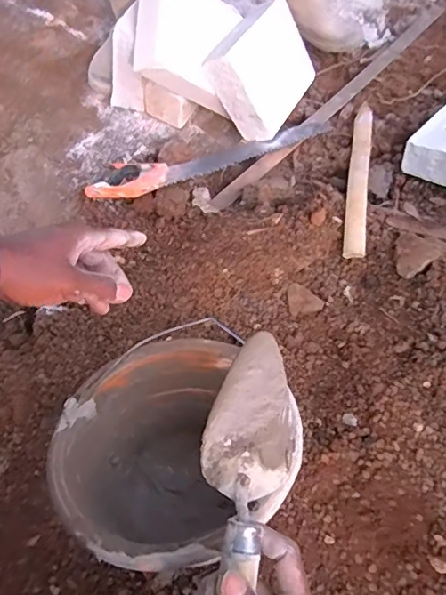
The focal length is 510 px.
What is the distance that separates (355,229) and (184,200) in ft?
1.16

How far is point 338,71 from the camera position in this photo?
1.35 meters

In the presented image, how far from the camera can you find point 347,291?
914mm

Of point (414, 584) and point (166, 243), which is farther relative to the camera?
point (166, 243)

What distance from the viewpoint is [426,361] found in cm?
74.8

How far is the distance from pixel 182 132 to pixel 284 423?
0.93 meters

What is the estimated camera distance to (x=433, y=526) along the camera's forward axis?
61.4 centimetres

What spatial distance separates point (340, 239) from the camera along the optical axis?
947 mm

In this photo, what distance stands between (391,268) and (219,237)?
1.039ft

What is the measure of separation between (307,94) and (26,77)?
69.0 centimetres

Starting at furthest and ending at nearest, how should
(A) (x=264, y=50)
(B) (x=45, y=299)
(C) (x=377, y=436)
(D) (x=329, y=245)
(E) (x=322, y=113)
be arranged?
(E) (x=322, y=113) → (A) (x=264, y=50) → (D) (x=329, y=245) → (C) (x=377, y=436) → (B) (x=45, y=299)

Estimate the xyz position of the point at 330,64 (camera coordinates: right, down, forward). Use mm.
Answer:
(288, -625, 1365)

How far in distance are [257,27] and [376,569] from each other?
3.334 ft

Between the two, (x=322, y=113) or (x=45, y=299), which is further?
(x=322, y=113)

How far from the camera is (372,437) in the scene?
0.68 m

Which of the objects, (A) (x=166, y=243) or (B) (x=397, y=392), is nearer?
(B) (x=397, y=392)

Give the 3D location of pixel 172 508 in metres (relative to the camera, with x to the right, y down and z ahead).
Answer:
(-0.061, 0.253, 0.616)

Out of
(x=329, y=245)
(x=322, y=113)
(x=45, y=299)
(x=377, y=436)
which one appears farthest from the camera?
(x=322, y=113)

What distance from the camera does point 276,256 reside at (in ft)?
3.00

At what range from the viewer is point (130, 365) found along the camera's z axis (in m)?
0.61

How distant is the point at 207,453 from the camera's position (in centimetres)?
43.0

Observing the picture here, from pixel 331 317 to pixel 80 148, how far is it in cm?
69.3

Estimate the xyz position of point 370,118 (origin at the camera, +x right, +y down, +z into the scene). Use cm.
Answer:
(33.9, -41.1, 117.5)
